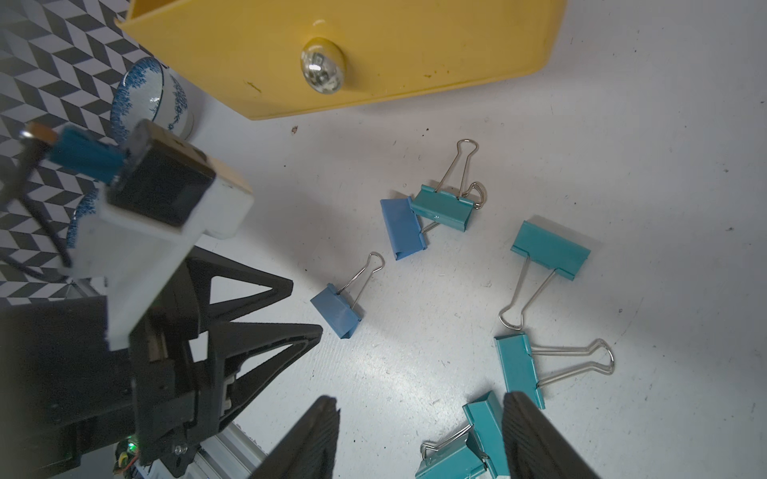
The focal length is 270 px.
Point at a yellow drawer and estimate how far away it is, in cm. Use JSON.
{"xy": [416, 47], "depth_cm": 12.6}
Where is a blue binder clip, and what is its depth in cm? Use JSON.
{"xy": [328, 301], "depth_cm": 25.9}
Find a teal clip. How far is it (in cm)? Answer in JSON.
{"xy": [539, 245], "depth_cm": 20.5}
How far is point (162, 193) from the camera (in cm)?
11.6
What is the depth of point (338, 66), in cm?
13.0
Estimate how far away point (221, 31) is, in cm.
13.6
